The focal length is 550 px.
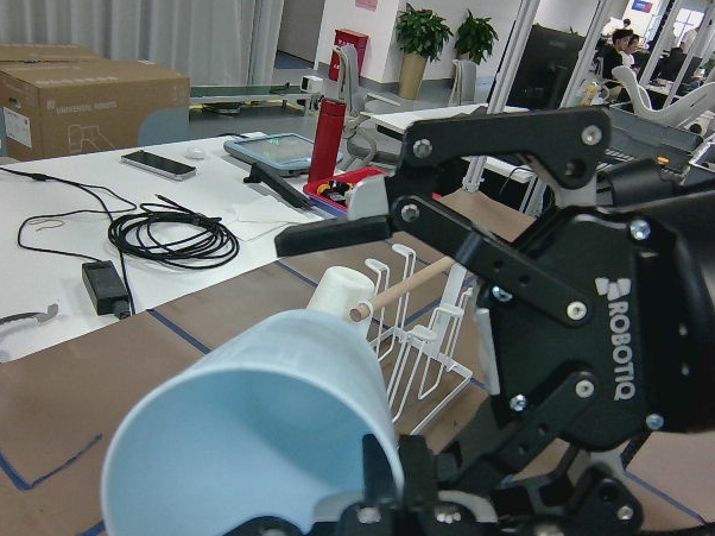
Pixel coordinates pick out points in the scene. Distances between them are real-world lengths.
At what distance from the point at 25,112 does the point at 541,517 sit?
3.027 meters

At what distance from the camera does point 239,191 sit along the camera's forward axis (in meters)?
1.300

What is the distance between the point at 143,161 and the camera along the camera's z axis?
1.319 m

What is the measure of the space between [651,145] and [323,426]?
235.8cm

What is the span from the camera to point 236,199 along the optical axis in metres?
1.264

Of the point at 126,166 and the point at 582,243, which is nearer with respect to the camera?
the point at 582,243

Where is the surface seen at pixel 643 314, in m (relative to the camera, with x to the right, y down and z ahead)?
(0.086, 0.014, 0.165)

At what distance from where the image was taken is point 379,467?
137 mm

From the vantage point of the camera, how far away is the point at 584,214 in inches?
6.54

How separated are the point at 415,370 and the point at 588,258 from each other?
21.92 inches

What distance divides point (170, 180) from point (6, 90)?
6.242 feet

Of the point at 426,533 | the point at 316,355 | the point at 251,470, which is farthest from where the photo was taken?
the point at 251,470

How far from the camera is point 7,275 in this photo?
0.847m

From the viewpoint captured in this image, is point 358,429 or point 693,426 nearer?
point 693,426

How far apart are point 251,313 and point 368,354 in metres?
0.601

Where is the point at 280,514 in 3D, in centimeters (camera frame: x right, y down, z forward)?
(-2.5, 8.0, 17.9)

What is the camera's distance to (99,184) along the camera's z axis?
117.7cm

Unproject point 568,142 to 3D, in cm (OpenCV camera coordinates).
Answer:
(6.2, -3.7, 16.1)

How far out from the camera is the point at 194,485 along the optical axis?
168mm

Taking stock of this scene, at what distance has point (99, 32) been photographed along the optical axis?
3.445 m

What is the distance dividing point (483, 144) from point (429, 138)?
0.053 ft

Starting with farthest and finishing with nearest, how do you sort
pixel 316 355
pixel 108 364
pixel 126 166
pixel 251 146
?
pixel 251 146
pixel 126 166
pixel 108 364
pixel 316 355

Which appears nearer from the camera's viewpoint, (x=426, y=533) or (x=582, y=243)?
(x=426, y=533)
